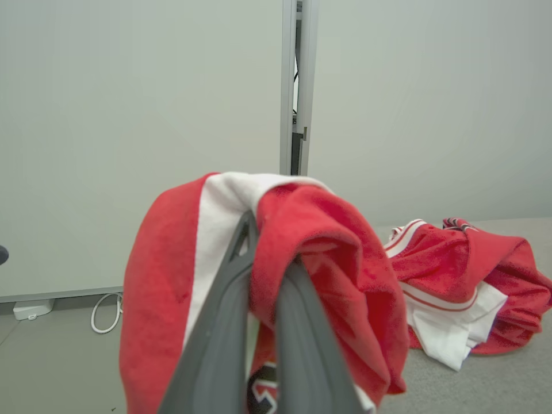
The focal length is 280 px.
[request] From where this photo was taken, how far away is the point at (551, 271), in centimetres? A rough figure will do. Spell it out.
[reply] thirty-eight centimetres
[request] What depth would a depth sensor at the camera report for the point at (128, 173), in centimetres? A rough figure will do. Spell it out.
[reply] sixty-five centimetres
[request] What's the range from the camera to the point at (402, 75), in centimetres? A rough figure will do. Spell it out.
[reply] sixty-eight centimetres
